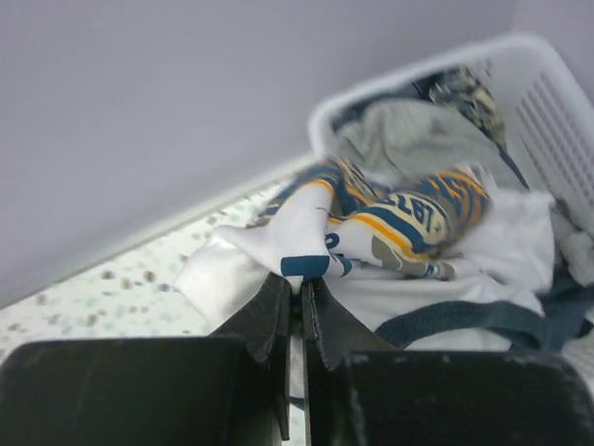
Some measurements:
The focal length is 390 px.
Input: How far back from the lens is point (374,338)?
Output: Approx. 78 mm.
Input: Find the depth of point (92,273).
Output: Approx. 607 mm.
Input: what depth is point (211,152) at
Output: Approx. 511 mm.
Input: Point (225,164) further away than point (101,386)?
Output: Yes.
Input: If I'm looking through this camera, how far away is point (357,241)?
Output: Approx. 148 mm.
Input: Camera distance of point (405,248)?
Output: Approx. 150 mm.
